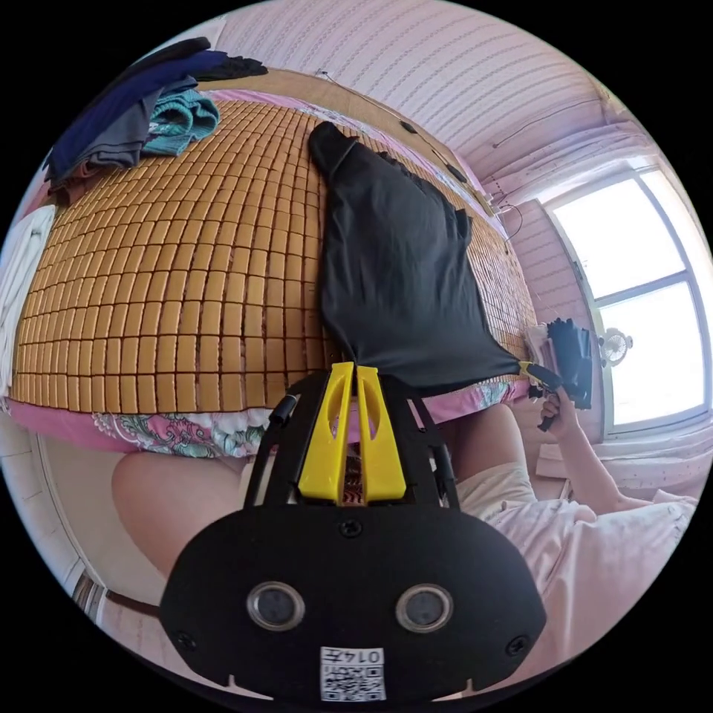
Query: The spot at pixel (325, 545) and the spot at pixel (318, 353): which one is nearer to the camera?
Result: The spot at pixel (325, 545) is in front.
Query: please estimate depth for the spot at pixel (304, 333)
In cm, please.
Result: About 29 cm from the camera.
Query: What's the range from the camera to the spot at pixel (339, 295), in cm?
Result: Depth: 33 cm.
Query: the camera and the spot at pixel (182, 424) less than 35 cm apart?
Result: yes
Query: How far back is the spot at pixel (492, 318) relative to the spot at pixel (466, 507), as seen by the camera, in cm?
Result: Around 30 cm, I think.
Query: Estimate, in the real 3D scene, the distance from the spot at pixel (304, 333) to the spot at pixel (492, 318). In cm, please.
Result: Approximately 65 cm.
